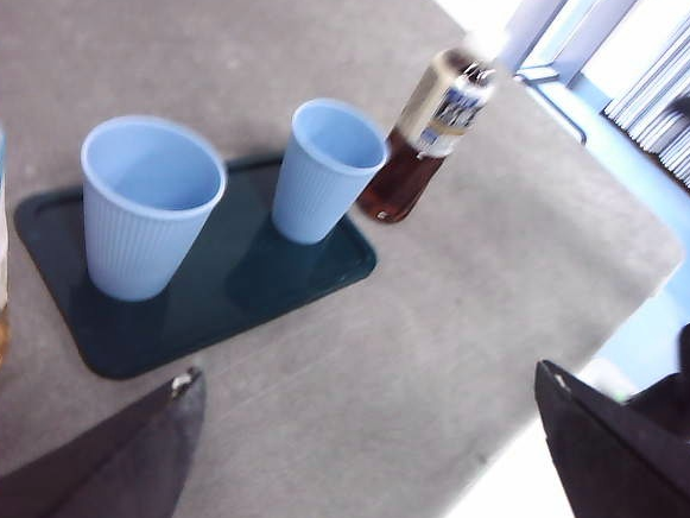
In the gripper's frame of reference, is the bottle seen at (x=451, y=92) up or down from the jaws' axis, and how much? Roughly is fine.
36 millimeters up
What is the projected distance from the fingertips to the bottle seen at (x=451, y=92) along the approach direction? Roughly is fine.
376 millimeters
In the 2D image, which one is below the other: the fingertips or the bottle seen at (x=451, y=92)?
The fingertips
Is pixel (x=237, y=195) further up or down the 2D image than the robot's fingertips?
Up
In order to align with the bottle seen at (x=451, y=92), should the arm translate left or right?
Right
